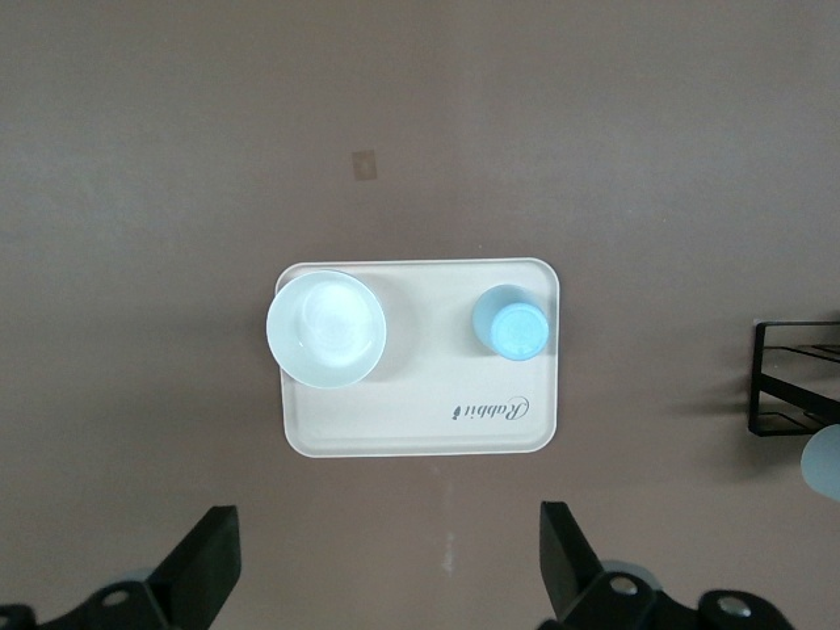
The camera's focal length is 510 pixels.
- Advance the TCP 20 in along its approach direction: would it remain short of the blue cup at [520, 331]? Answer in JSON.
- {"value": false}
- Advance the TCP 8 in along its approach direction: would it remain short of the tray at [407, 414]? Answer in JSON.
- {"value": true}
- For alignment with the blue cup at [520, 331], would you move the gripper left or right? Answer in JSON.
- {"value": "right"}
